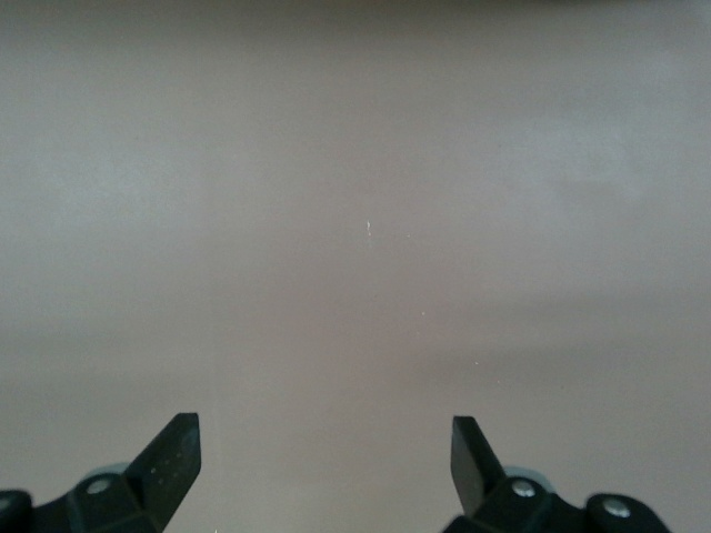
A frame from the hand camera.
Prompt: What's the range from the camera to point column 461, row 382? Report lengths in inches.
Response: 23.0

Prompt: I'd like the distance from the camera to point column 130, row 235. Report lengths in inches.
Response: 21.5

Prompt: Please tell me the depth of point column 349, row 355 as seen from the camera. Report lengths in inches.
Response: 22.6

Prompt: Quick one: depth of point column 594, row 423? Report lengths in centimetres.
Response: 59.8

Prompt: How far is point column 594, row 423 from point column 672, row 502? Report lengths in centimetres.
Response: 17.0

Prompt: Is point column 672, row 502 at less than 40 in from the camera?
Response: Yep

